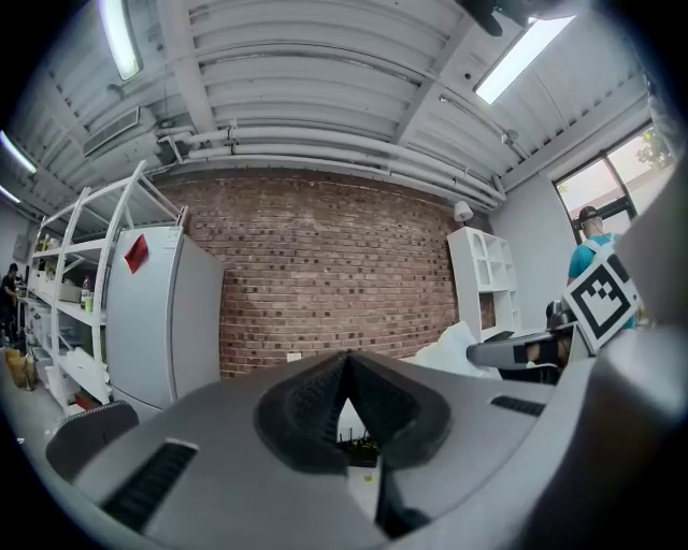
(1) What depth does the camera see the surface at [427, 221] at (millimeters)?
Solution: approx. 1648mm
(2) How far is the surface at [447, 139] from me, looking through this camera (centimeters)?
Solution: approx. 131.5cm
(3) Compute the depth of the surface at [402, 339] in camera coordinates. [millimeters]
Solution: approx. 1285mm
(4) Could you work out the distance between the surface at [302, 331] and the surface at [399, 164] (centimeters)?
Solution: approx. 172.7cm
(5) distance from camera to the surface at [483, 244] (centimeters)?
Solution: approx. 138.9cm
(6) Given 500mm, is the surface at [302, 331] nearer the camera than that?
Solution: no
